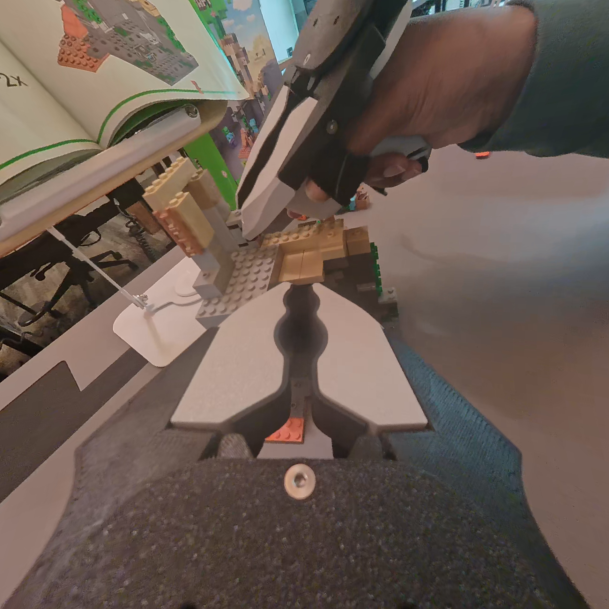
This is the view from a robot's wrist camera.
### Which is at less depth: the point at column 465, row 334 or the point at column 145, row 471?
the point at column 145, row 471

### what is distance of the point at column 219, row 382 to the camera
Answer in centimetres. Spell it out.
seven centimetres

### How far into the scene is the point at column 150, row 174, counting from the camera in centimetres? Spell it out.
three hundred thirty-eight centimetres

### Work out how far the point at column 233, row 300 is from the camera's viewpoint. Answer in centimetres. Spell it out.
sixteen centimetres

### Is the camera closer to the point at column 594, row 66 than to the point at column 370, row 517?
no

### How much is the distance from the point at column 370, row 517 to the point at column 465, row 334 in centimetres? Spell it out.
twenty centimetres

